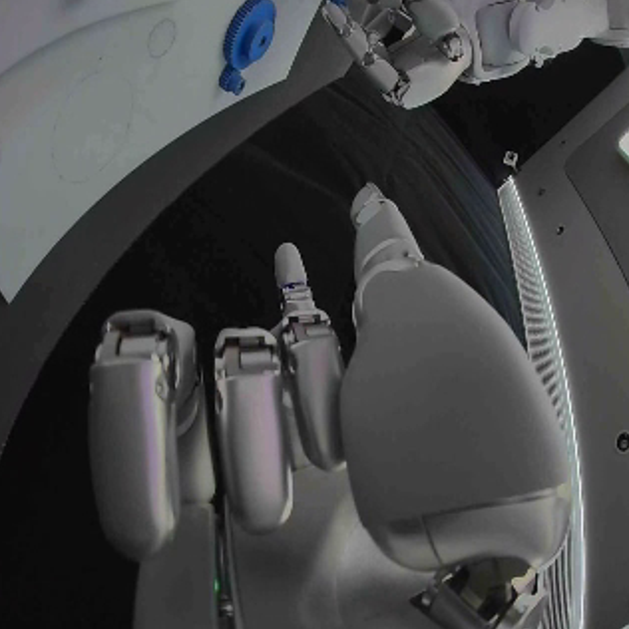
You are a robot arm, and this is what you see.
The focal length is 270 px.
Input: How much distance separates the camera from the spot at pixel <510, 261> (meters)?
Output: 2.000 meters
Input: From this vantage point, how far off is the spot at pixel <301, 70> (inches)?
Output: 15.7 inches
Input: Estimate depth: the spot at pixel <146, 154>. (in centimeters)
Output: 19.2 centimeters
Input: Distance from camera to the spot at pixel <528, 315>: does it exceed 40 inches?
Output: yes
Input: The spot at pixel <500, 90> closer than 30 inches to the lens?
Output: no
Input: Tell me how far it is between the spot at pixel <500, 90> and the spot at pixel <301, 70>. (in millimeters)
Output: 2613 millimeters
